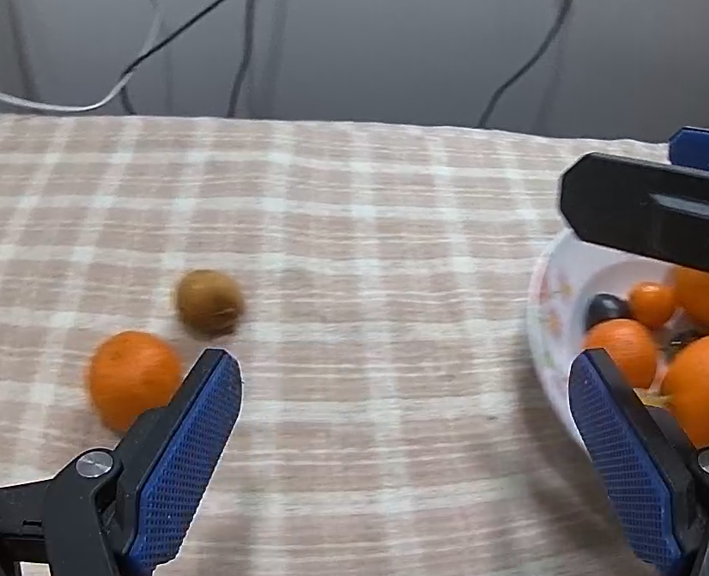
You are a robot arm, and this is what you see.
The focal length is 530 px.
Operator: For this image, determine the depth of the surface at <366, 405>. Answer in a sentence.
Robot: The distance between the lens and the surface at <366, 405> is 21.6 centimetres.
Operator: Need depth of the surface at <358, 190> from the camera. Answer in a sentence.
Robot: The distance from the camera to the surface at <358, 190> is 29.5 centimetres.
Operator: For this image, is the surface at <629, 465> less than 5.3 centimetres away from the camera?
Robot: no
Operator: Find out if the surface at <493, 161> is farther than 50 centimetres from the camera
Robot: no
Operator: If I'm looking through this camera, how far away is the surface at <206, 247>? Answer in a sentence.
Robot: The surface at <206, 247> sits 25.5 centimetres from the camera.
